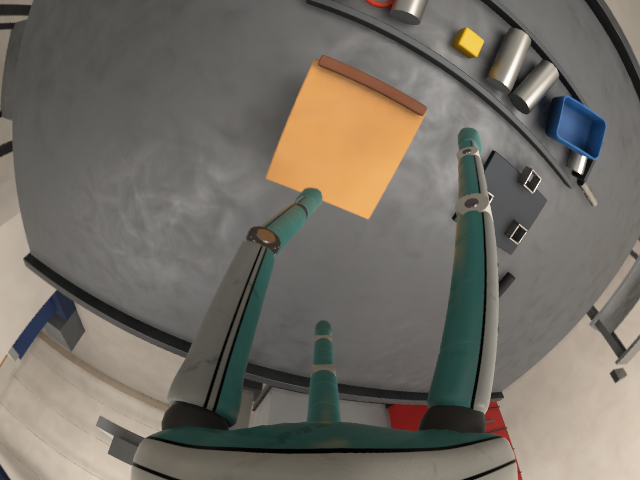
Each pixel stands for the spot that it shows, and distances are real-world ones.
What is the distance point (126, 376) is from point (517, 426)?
16.689ft

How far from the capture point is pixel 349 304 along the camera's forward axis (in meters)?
0.428

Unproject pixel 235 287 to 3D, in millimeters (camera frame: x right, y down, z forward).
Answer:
(-25, 14, 72)

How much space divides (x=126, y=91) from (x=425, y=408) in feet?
7.801

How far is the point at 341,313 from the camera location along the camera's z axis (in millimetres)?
439

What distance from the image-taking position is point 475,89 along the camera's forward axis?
23.3 centimetres

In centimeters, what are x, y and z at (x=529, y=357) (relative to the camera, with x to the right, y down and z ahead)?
(71.1, 39.9, 59.7)

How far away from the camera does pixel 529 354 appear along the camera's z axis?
0.585m

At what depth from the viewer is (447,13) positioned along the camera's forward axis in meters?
0.197

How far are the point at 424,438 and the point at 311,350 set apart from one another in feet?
1.678

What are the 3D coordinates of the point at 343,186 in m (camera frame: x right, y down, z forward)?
(0.022, -0.050, 0.236)

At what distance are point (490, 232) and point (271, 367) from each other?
0.582m

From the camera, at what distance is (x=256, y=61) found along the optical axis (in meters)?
0.239

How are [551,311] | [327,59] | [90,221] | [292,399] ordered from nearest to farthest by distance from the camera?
[327,59] < [90,221] < [551,311] < [292,399]

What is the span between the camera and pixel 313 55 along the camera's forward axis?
23.7cm

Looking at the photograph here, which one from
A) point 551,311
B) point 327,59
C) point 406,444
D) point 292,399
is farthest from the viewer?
point 292,399

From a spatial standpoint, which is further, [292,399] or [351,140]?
[292,399]

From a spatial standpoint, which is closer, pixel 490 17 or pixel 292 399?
pixel 490 17

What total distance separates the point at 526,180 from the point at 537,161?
0.060 metres

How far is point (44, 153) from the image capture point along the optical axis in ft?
0.866

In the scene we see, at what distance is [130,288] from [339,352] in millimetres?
462

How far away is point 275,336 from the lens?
0.475 m

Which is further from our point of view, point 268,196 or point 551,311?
point 551,311
